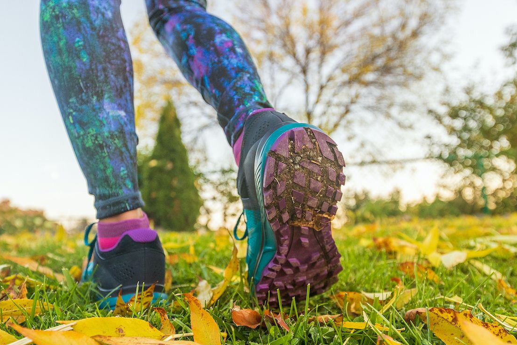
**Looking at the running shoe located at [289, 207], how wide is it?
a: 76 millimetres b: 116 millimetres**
b: 116 millimetres

